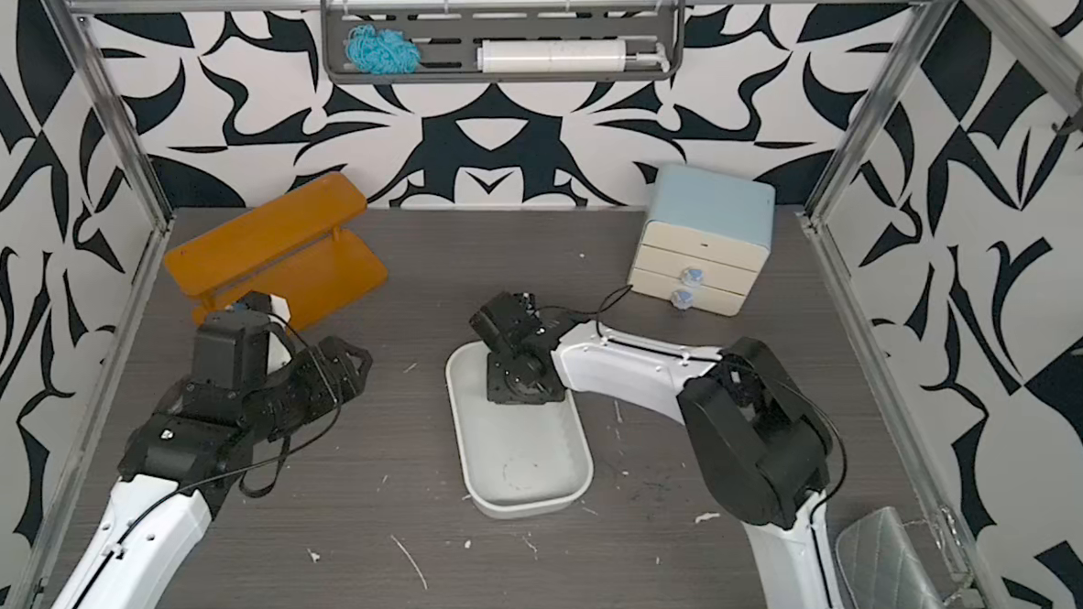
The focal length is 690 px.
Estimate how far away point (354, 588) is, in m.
0.832
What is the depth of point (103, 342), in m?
1.083
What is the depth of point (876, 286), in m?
1.142
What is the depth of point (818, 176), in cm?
121.0
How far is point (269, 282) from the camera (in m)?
1.104
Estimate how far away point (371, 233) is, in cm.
120.7
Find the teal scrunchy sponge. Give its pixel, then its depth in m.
(373, 49), 0.923 m
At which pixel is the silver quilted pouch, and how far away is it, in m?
(893, 602), 0.763 m
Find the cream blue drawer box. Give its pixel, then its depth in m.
(706, 242), 0.987 m
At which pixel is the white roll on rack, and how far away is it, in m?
(493, 56), 0.913 m
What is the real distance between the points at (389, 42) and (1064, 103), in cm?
76.7
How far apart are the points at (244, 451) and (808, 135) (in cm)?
101.7
